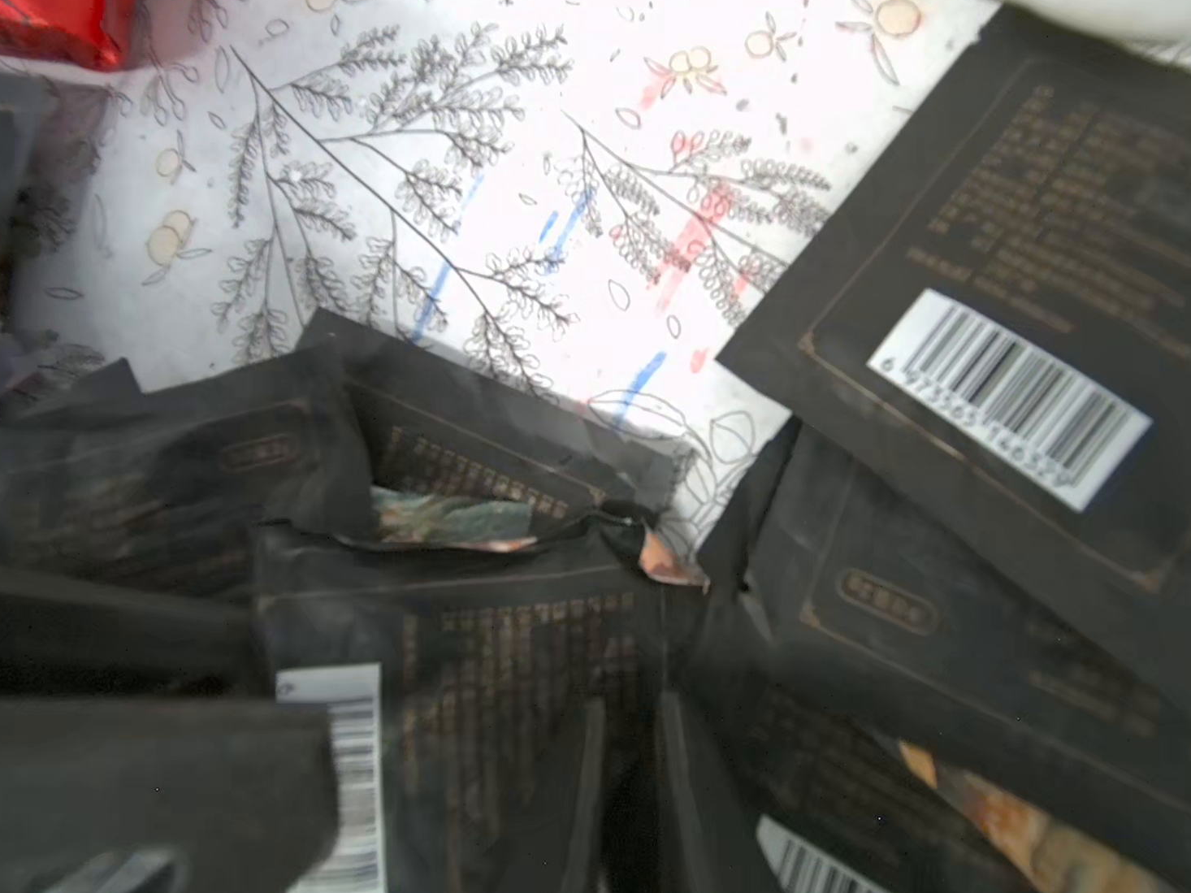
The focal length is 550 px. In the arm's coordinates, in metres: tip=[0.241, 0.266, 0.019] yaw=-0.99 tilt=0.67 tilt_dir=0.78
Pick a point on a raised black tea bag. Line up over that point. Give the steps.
Raised black tea bag: at (500, 654)
Going straight down, the gripper lands at: (634, 728)
Error right in the picture ~ -0.022 m
Error up in the picture ~ 0.012 m
Picture right, in the arm's axes = (cos(yaw), sin(yaw)) = (cos(-0.99), sin(-0.99)) = (0.549, -0.836)
Picture up, in the arm's axes = (-sin(yaw), cos(yaw)) = (0.836, 0.549)
Move = error right * picture right + error up * picture up = -0.022 * (0.549, -0.836) + 0.012 * (0.836, 0.549) = (-0.002, 0.025) m
Goal = tip + move = (0.241, 0.266) + (-0.002, 0.025) = (0.239, 0.291) m
Length of the move = sqrt((-0.002)**2 + 0.025**2) = 0.025 m
Lined up to begin with (within 0.02 m)? 0.025 >= 0.02, so no
